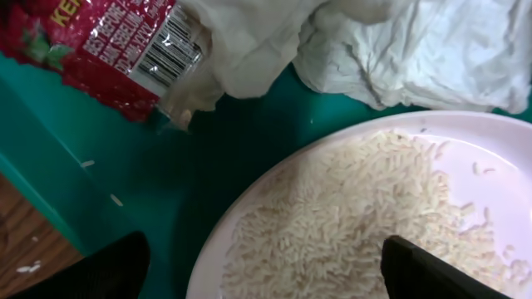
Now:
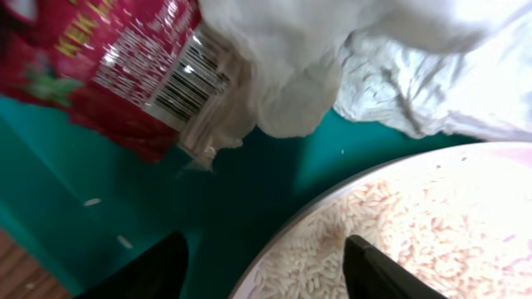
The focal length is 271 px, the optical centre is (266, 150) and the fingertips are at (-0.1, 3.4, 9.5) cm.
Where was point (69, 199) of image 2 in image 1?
[68, 160]
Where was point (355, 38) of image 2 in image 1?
[317, 16]
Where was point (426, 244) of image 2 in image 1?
[388, 209]
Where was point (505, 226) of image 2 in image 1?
[462, 194]
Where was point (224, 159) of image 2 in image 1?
[200, 122]
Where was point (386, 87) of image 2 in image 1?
[348, 61]
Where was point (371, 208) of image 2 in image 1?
[337, 174]
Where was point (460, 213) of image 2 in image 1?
[420, 180]
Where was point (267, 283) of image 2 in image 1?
[243, 241]
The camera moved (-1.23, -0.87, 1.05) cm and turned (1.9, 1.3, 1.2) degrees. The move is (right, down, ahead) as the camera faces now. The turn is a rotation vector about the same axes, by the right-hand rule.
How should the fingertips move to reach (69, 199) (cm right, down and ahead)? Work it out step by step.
Match in image 1: (68, 160)
Lens distortion: small
With the camera's turn undone = (68, 160) rotated by (-1.9, -1.3, -1.2) degrees = (58, 174)
Shift in y = 174 − 199 = -25 px
Pixels from centre = 174 − 150 = 24 px
Depth = (focal length × move down − pixels from centre × move ahead) ÷ shift = (271 × (-0.87) − 24 × 1.05) ÷ (-25) = (-235.77 − 25.2) ÷ (-25) = -260.97 ÷ (-25) = 10.4 cm
Right of the camera = (x − centre x) × depth ÷ focal length = (69 − 266) × 10.4 ÷ 271 = -7.6 cm
Down from the camera = (y − centre y) × depth ÷ focal length = (199 − 150) × 10.4 ÷ 271 = 1.9 cm
From the fingertips = (right, down, depth) − fingertips = (-7.6, 1.9, 10.4) − (-0.1, 3.4, 9.5) = (-7.5, -1.5, 0.9) cm
If I closed now, would that point be between the fingertips? no
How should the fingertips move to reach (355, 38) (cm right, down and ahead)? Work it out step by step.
Match in image 1: (317, 16)
Lens distortion: small
With the camera's turn undone = (317, 16) rotated by (-1.9, -1.3, -1.2) degrees = (307, 27)
Shift in x = 307 − 355 = -48 px
Pixels from centre = 307 − 266 = 41 px
Depth = (focal length × move right − pixels from centre × move ahead) ÷ shift = (271 × (-1.23) − 41 × 1.05) ÷ (-48) = (-333.33 − 43.05) ÷ (-48) = -376.38 ÷ (-48) = 7.8 cm
Right of the camera = (x − centre x) × depth ÷ focal length = (355 − 266) × 7.8 ÷ 271 = 2.6 cm
Down from the camera = (y − centre y) × depth ÷ focal length = (38 − 150) × 7.8 ÷ 271 = -3.2 cm
From the fingertips = (right, down, depth) − fingertips = (2.6, -3.2, 7.8) − (-0.1, 3.4, 9.5) = (2.7, -6.6, -1.7) cm
If I closed now, would that point be between the fingertips? no
